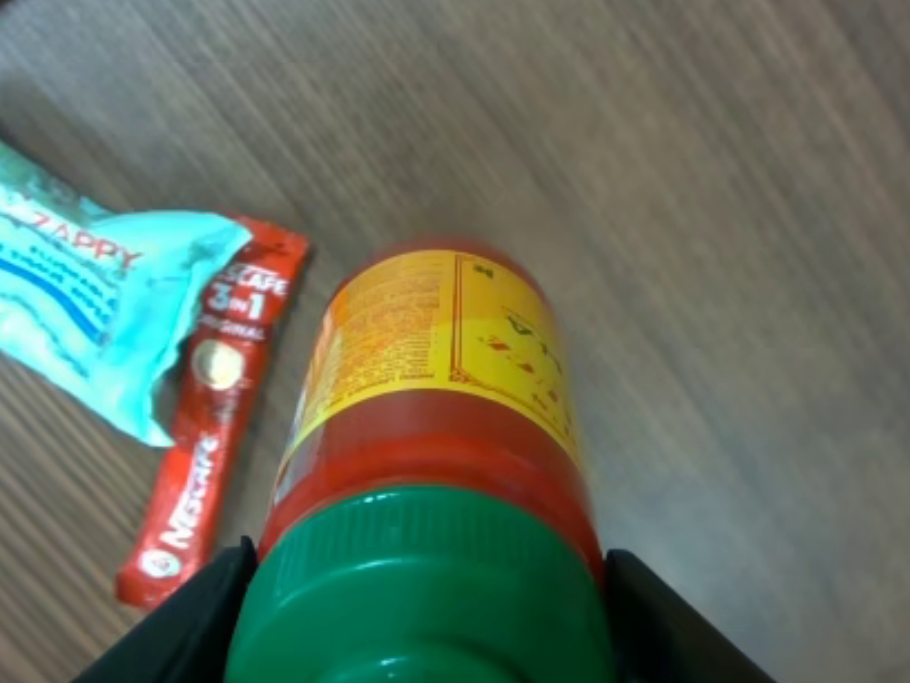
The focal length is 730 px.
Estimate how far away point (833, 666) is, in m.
0.272
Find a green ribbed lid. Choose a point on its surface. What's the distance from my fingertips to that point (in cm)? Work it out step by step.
Where the fingertips would meet: at (428, 585), depth: about 9.5 cm
Green ribbed lid: at (424, 619), depth: about 6.5 cm
Forward = object depth - fingertip depth = 6.5 - 9.5 = -3.0 cm
Right of the fingertips: about 0.0 cm
Down from the fingertips: about -0.8 cm
Straight-line distance = sqrt(forward^2 + right^2 + down^2) = sqrt((-3.0)^2 + 0.0^2 + (-0.8)^2) = 3.1 cm
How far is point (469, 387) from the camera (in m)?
0.097
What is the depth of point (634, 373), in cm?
25.0
